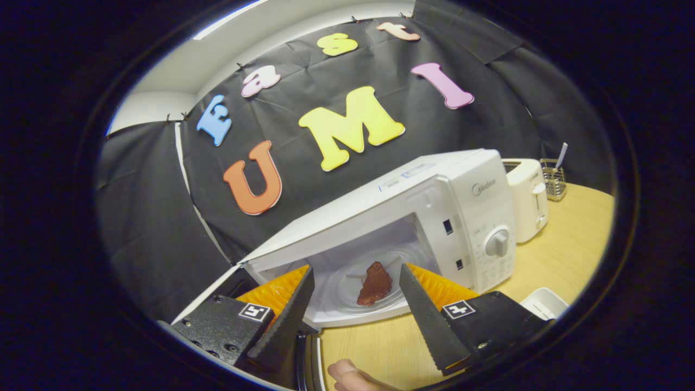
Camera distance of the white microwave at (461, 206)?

Depth: 15.9 cm.

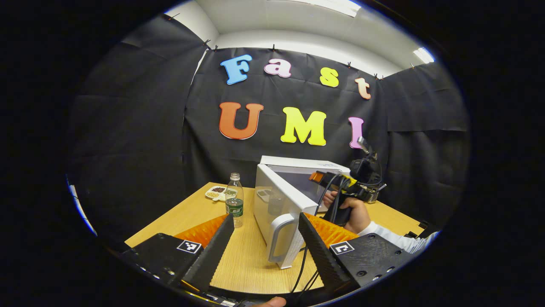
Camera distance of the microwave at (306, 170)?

Depth: 46.5 cm.

